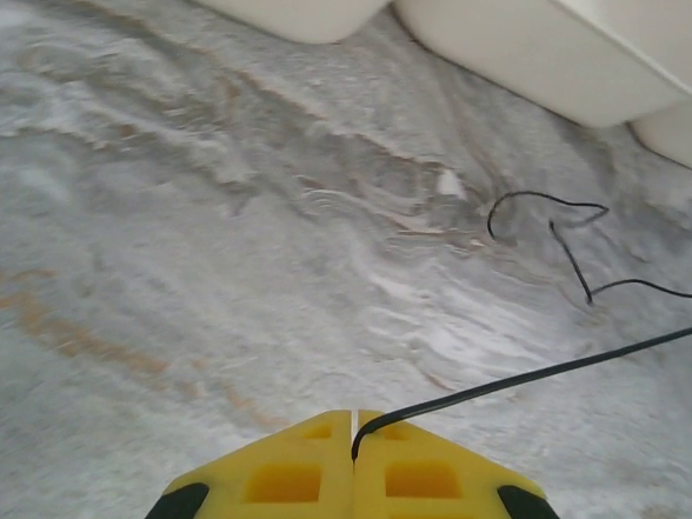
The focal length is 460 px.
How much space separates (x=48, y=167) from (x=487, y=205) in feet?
0.749

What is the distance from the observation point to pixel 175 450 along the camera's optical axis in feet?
0.530

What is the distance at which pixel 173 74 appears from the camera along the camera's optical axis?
192 mm

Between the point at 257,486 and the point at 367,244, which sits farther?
the point at 367,244

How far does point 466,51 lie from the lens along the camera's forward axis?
271mm

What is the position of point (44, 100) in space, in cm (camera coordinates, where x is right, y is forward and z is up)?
(-10.7, 16.3, 5.7)

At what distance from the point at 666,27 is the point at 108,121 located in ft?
1.339

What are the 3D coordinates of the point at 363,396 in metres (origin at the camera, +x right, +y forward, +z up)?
(0.008, 0.208, -0.062)

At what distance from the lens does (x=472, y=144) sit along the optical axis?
0.289 metres

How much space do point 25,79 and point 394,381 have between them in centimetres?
19.1

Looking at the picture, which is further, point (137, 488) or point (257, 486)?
point (137, 488)

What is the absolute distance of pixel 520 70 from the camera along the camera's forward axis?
28.7cm

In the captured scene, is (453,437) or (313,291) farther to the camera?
(453,437)

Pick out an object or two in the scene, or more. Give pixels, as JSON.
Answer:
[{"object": "strand", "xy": [529, 376]}]

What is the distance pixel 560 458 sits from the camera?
0.889 feet

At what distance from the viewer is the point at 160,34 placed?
19.2 cm

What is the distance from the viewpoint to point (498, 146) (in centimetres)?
30.4

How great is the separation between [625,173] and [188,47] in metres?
0.367
